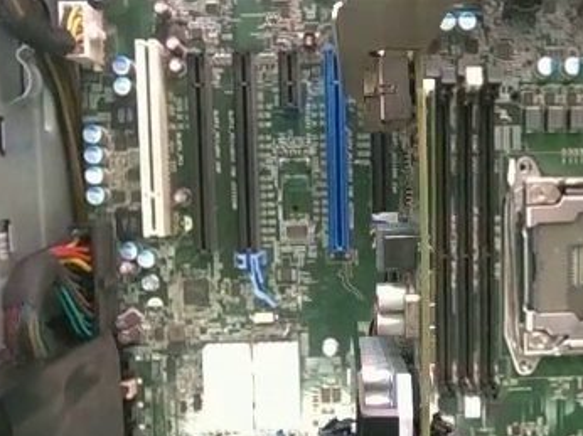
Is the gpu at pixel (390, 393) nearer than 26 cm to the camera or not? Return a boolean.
True

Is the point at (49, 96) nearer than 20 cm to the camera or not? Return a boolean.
False

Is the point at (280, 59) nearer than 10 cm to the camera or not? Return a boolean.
False

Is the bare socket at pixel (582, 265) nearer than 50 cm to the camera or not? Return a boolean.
True

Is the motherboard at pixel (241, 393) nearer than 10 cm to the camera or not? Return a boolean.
False

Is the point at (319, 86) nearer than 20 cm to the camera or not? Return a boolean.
False

